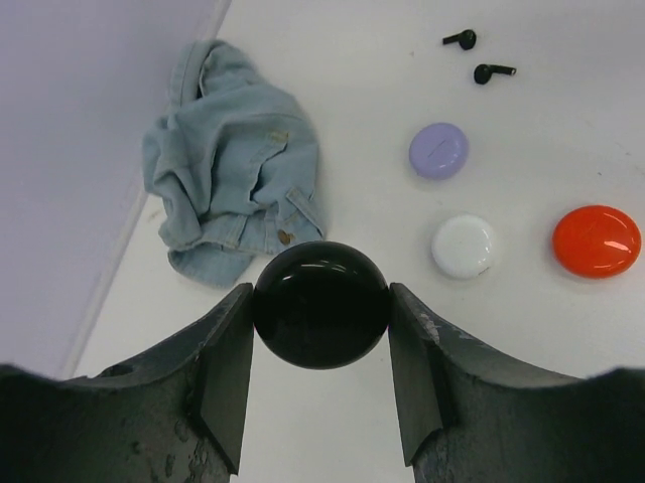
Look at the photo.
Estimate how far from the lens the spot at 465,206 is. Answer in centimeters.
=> 31.9 cm.
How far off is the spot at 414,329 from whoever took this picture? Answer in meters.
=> 0.104 m.
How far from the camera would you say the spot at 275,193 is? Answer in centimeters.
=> 35.8 cm.
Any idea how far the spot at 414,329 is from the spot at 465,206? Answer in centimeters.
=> 23.8 cm.
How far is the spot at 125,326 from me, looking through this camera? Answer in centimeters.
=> 53.2 cm.
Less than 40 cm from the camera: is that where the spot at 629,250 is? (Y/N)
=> Y.
